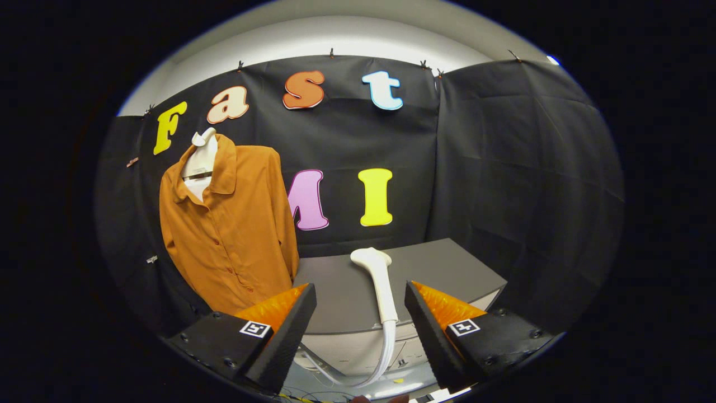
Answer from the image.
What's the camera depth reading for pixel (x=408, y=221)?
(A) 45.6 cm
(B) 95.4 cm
B

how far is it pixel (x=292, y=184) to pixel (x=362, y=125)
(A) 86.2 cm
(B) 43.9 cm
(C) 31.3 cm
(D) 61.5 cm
B

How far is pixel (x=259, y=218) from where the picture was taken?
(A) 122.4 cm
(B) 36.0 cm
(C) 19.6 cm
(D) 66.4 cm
B

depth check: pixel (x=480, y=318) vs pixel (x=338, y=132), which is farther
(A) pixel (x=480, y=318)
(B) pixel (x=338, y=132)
B

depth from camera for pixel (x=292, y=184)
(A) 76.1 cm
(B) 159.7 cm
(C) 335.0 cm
A

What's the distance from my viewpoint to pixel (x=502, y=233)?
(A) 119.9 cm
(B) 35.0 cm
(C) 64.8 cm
C

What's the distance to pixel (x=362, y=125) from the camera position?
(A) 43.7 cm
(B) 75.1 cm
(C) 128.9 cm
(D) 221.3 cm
B

